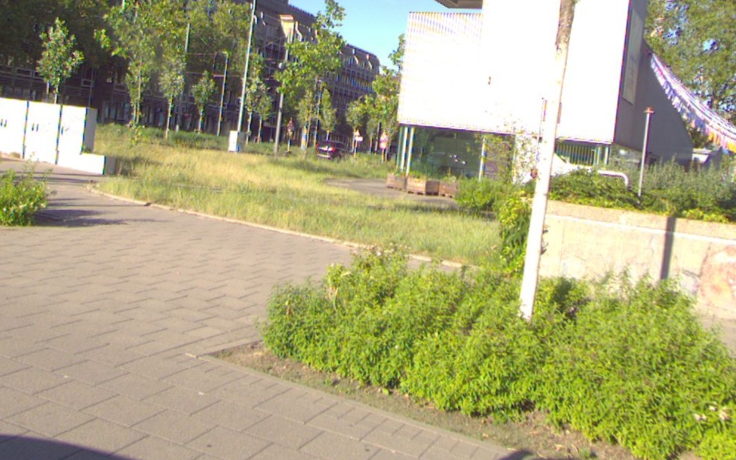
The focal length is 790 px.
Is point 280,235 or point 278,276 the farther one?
point 280,235

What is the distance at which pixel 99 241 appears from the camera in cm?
814

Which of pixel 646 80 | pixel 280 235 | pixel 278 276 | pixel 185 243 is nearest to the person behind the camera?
pixel 278 276

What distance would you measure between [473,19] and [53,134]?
2074 cm

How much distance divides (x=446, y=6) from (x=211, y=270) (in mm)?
33767

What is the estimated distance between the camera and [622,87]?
3199cm

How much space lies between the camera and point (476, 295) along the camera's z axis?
6.20 metres

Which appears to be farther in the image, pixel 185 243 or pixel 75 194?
pixel 75 194

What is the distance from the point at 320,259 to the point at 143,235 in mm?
2050

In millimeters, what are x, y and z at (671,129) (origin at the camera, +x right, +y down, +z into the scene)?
(18155, -5873, 48084)

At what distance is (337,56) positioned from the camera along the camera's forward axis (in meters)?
37.3

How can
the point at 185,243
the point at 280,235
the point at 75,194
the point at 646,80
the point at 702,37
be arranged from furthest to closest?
the point at 702,37
the point at 646,80
the point at 75,194
the point at 280,235
the point at 185,243

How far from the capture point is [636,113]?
118ft

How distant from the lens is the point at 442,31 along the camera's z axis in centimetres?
3469

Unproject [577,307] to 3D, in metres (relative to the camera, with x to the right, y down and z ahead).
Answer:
(1.59, 0.55, 6.19)

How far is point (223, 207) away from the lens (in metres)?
11.6

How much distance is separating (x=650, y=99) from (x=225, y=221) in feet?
108

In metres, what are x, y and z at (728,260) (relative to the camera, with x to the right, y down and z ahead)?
(3.65, 0.28, 8.30)

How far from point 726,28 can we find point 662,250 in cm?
6506

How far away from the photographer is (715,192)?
15278 millimetres

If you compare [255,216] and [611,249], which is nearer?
[611,249]

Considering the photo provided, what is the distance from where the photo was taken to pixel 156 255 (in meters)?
7.75

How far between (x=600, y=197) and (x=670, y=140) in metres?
40.6
